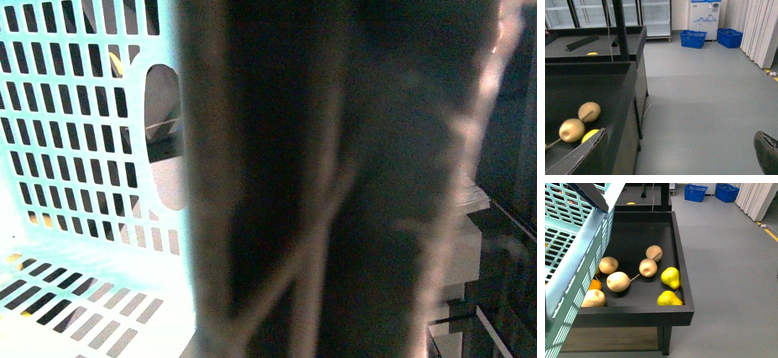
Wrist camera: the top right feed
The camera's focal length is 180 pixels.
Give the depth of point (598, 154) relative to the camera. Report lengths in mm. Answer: That's 86 mm.
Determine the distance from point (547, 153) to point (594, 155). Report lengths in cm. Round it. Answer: Somewhere around 66 cm.
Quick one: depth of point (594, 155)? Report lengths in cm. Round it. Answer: Estimated at 8 cm.
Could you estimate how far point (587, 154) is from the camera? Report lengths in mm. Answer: 77 mm or so.
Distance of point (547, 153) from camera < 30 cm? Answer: no
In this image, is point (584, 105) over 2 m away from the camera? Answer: no
